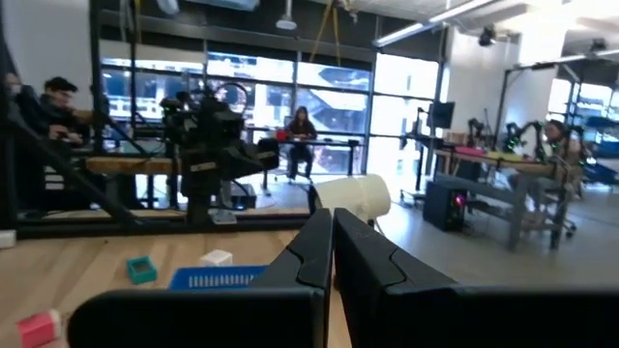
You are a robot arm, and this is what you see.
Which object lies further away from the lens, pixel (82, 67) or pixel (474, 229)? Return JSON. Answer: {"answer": "pixel (474, 229)"}
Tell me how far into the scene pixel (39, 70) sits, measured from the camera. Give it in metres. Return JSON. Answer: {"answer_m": 2.71}
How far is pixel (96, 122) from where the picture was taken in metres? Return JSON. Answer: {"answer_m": 1.69}
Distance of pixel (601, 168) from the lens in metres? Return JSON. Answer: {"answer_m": 4.28}
